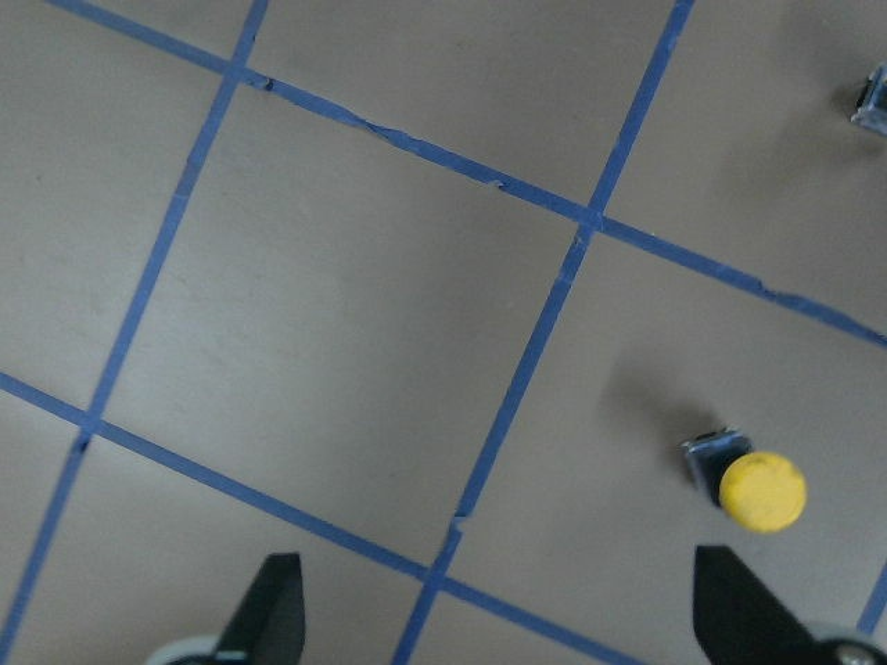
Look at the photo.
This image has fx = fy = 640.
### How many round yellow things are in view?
There is one round yellow thing in view.

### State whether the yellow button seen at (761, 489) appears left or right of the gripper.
It's right for the yellow button seen at (761, 489).

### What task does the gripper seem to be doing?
Possibly reaching for an object on the surface

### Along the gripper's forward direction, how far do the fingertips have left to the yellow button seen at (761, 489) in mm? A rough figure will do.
About 142 mm along the axis.

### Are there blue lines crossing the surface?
Yes, blue lines cross the surface in a grid.

